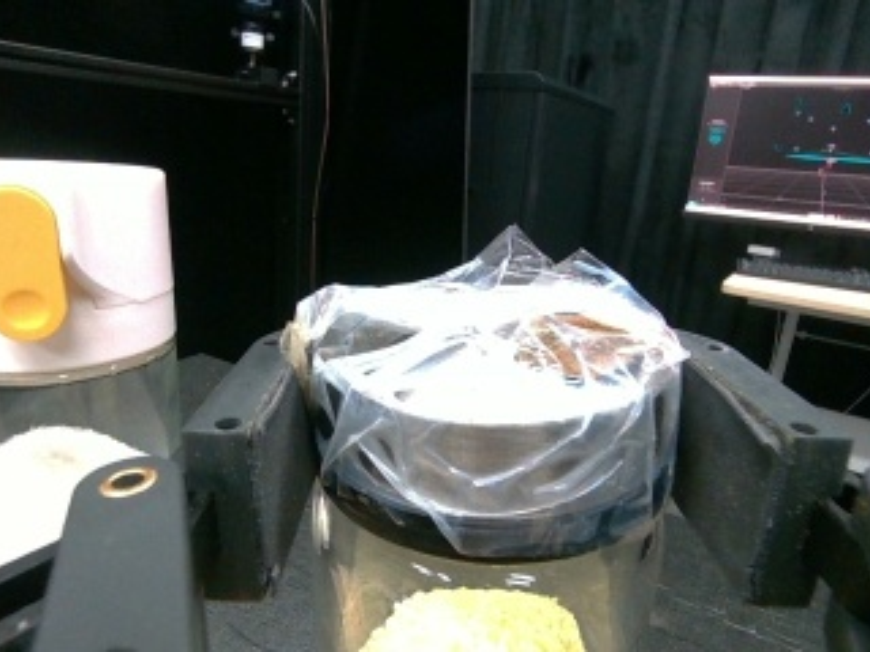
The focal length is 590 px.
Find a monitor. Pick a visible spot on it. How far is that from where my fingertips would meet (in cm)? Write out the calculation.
Where the fingertips would meet: at (480, 371), depth ≈ 11.2 cm
Monitor: at (852, 156), depth ≈ 136.5 cm
Ahead = object depth − fingertip depth = 136.5 − 11.2 = 125.3 cm
Right of the fingertips ≈ 97.1 cm
Down from the fingertips ≈ -41.0 cm
Total distance = √(ahead² + right² + down²) = √(125.3² + 97.1² + (-41.0)²) = 163.7 cm
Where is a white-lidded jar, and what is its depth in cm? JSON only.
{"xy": [36, 234], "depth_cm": 12.4}
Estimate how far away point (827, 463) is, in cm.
6.7
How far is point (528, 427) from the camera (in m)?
0.057
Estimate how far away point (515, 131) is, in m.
1.395
